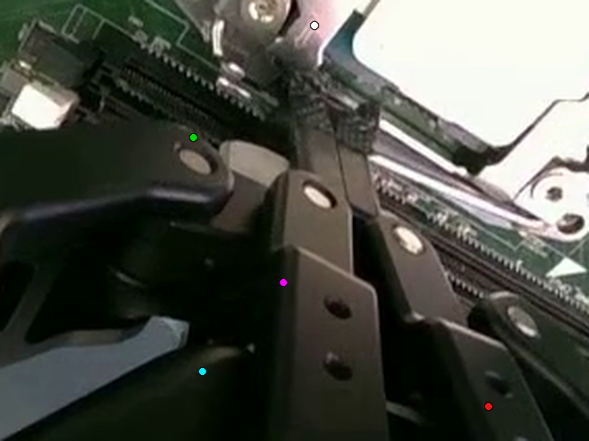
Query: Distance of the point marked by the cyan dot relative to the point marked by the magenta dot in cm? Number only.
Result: 1.5
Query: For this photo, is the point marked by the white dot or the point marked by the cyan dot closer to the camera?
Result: point marked by the cyan dot
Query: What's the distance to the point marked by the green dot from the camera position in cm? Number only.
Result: 11.8
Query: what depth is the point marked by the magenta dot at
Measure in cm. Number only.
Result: 9.4
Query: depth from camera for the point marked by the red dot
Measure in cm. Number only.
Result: 8.9
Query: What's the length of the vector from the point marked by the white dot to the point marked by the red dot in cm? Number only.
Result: 7.9
